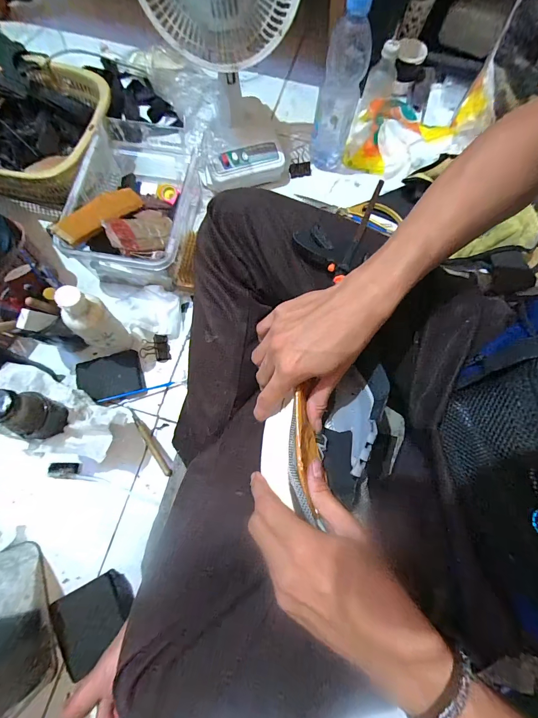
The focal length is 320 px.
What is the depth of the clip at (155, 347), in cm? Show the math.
Edges: (139, 351), (170, 351)
Real span ≈ 4.9 cm
Apparent span = 170 - 139 = 31 px
Depth = focal length × real span / apparent span = 320 × 4.9 / 31 = 50.6 cm
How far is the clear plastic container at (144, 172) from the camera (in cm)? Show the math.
Edges: (150, 125), (106, 283)
Real span ≈ 27.1 cm
Apparent span = √((150 - 106)² + (283 - 125)²) = 164 px
Depth = focal length × real span / apparent span = 320 × 27.1 / 164 = 52.9 cm
